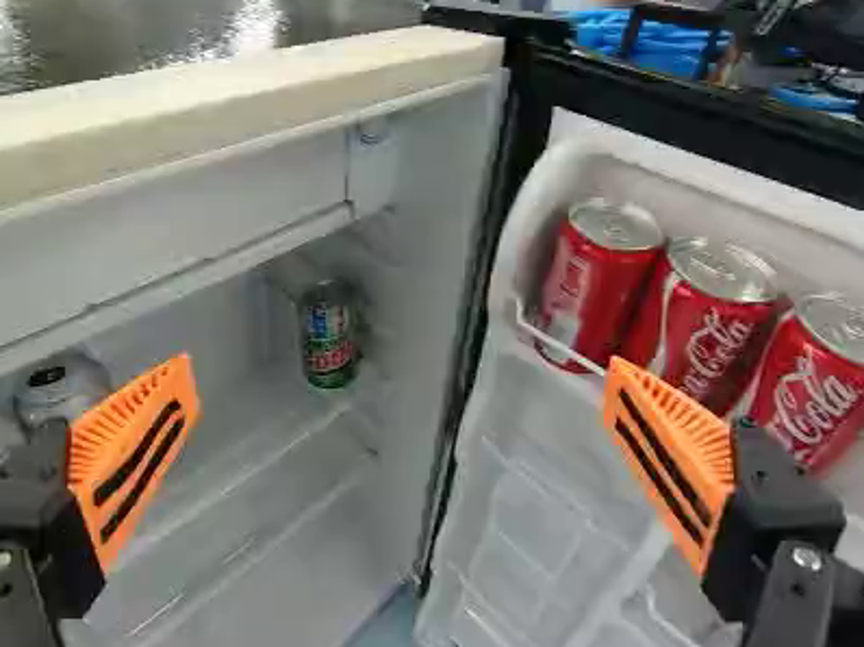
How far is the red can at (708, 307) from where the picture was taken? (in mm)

258 mm

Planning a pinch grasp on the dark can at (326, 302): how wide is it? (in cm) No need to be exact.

6 cm

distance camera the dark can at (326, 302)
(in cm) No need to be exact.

54 cm

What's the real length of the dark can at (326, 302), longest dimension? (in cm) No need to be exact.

12 cm

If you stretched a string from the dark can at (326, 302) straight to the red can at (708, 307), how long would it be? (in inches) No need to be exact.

14 in

